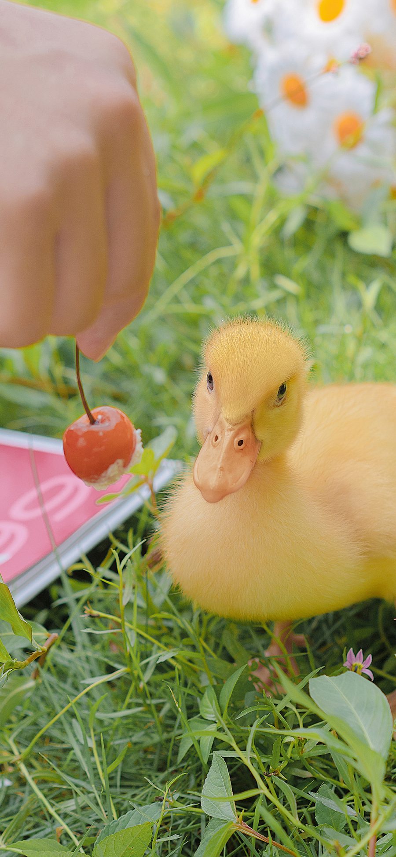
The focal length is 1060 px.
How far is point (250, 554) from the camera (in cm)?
33.0
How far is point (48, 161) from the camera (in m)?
0.271
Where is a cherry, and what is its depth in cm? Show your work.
Pixel: (101, 443)
Opposite edges: (77, 347), (110, 484)
Size in pixels = sqrt((110 - 77)^2 + (484 - 347)^2) = 141 px
Physical size: about 4.3 cm
Depth = focal length * physical size / size in pixels = 1060 * 4.3 / 141 = 32.3 cm
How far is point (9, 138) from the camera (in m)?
0.274
